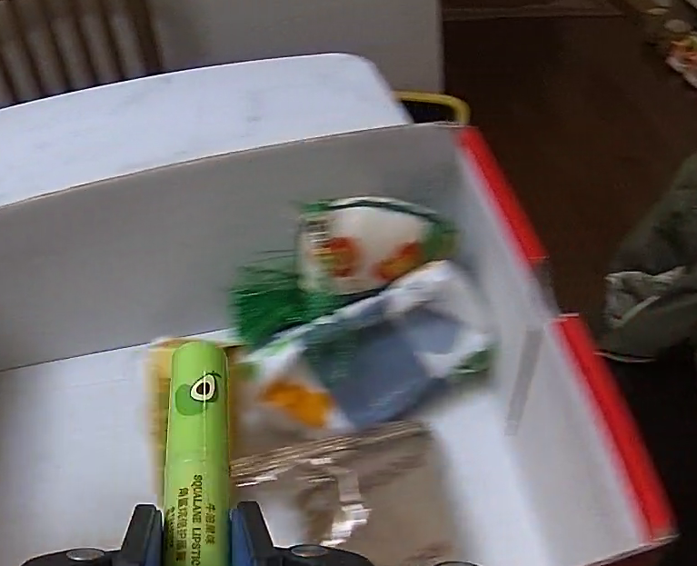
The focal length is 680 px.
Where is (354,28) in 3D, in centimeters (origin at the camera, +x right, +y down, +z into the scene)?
(2.9, -48.6, 123.5)

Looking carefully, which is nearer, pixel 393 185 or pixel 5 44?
pixel 393 185

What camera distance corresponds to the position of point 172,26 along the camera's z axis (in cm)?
115.7

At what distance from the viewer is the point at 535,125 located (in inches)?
67.91

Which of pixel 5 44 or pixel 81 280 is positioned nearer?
pixel 81 280

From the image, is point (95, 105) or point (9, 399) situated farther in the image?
point (95, 105)

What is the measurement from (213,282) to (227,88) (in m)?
0.268

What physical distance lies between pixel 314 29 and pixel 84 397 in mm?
1044

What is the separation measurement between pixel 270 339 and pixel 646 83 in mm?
1915

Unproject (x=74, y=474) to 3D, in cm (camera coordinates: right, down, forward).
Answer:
(-13.3, 9.4, 30.3)

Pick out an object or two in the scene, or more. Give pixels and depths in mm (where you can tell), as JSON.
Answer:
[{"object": "open box", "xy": [602, 389]}, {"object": "green lip balm tube", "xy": [195, 470], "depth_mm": 128}]

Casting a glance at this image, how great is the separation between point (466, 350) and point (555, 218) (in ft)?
4.126

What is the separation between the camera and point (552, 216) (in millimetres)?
1478

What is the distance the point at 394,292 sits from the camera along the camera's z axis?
295mm

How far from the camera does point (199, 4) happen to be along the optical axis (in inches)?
44.71

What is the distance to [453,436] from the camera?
306mm

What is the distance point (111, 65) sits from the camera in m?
1.108

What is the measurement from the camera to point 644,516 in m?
0.177
